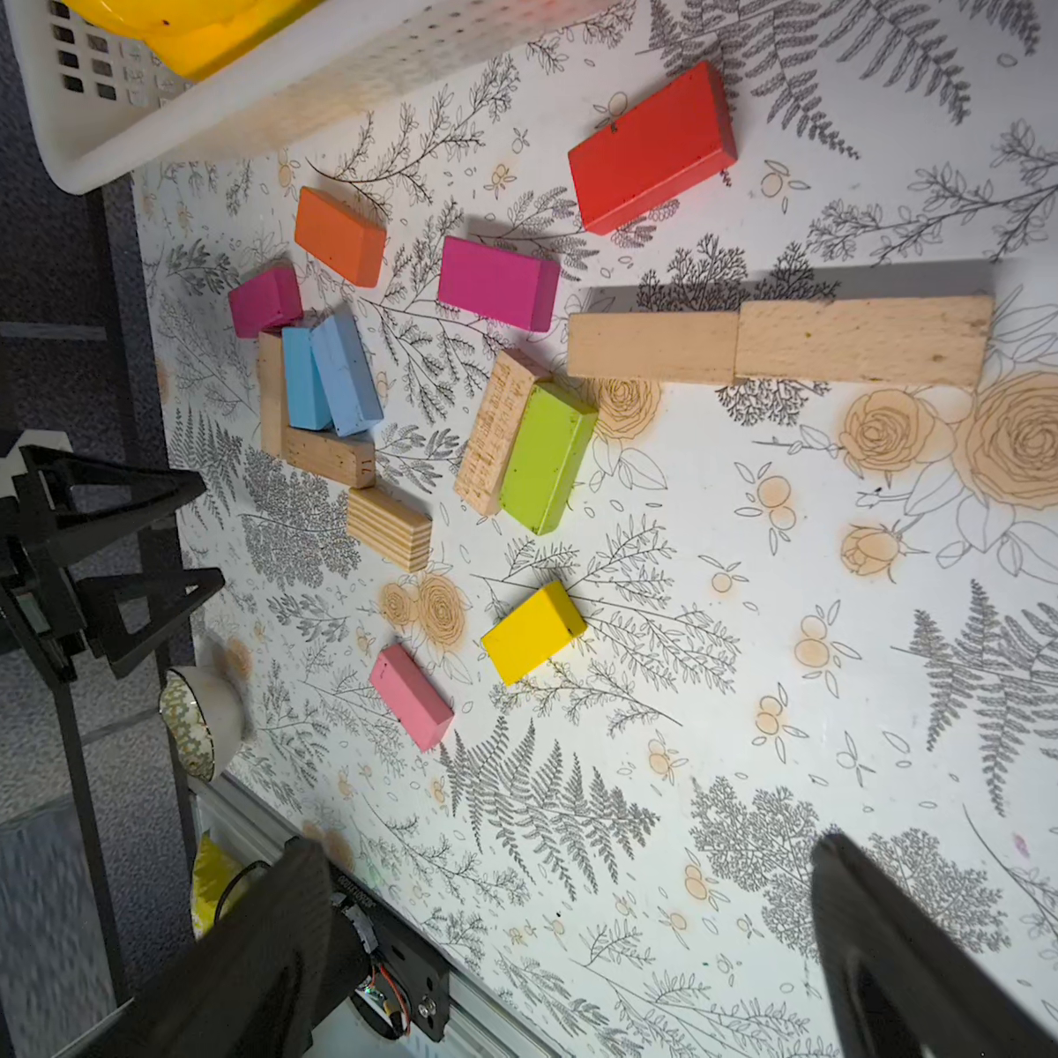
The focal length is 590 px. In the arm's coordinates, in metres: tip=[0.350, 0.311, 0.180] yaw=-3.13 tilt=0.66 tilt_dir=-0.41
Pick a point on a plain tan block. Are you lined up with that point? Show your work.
Plain tan block: at (875, 339)
Where the gripper would land, going straight down: (821, 597)
Gap right in the picture ≈ 0.013 m
Gap up in the picture ≈ 0.087 m
Picture right, in the arm's axes = (cos(yaw), sin(yaw)) = (cos(-3.13), sin(-3.13)) = (-1.000, -0.012)
Picture up, in the arm's axes = (-sin(yaw), cos(yaw)) = (0.012, -1.000)
Move = gap right * picture right + gap up * picture up = 0.013 * (-1.000, -0.012) + 0.087 * (0.012, -1.000) = (-0.012, -0.087) m
Goal = tip + move = (0.350, 0.311) + (-0.012, -0.087) = (0.338, 0.224) m
Distance to move = sqrt((-0.012)^2 + (-0.087)^2) = 0.088 m
Lined up (within 0.02 m)? 0.088 >= 0.02, so no
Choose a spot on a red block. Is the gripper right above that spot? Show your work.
Red block: at (664, 145)
Where the gripper would land, going straight down: (821, 597)
Gap right in the picture ≈ -0.063 m
Gap up in the picture ≈ 0.153 m
Picture right, in the arm's axes = (cos(yaw), sin(yaw)) = (cos(-3.13), sin(-3.13)) = (-1.000, -0.012)
Picture up, in the arm's axes = (-sin(yaw), cos(yaw)) = (0.012, -1.000)
Move = gap right * picture right + gap up * picture up = -0.063 * (-1.000, -0.012) + 0.153 * (0.012, -1.000) = (0.065, -0.152) m
Goal = tip + move = (0.350, 0.311) + (0.065, -0.152) = (0.415, 0.159) m
Distance to move = sqrt(0.065^2 + (-0.152)^2) = 0.165 m
Lined up (within 0.02 m)? 0.165 >= 0.02, so no
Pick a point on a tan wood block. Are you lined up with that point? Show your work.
Tan wood block: at (517, 372)
Where the gripper would land, going straight down: (821, 597)
Gap right in the picture ≈ -0.136 m
Gap up in the picture ≈ 0.080 m
Picture right, in the arm's axes = (cos(yaw), sin(yaw)) = (cos(-3.13), sin(-3.13)) = (-1.000, -0.012)
Picture up, in the arm's axes = (-sin(yaw), cos(yaw)) = (0.012, -1.000)
Move = gap right * picture right + gap up * picture up = -0.136 * (-1.000, -0.012) + 0.080 * (0.012, -1.000) = (0.137, -0.078) m
Goal = tip + move = (0.350, 0.311) + (0.137, -0.078) = (0.487, 0.233) m
Distance to move = sqrt(0.137^2 + (-0.078)^2) = 0.158 m
Lined up (within 0.02 m)? 0.158 >= 0.02, so no
